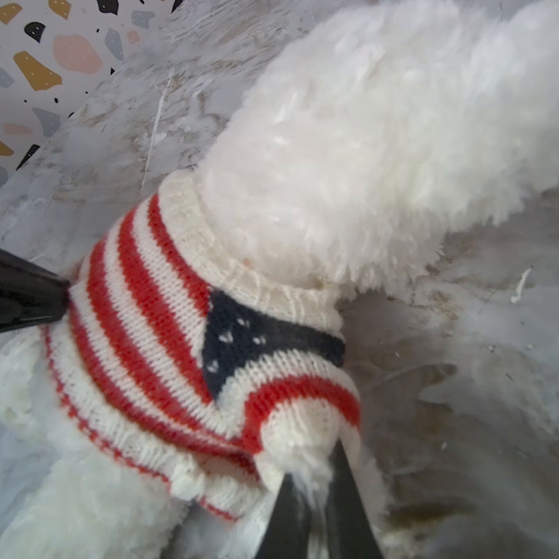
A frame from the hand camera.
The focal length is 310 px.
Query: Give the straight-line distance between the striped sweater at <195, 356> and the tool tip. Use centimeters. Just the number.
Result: 4.5
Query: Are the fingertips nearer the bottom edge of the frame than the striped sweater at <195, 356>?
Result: yes
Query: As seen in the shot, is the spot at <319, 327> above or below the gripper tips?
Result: above
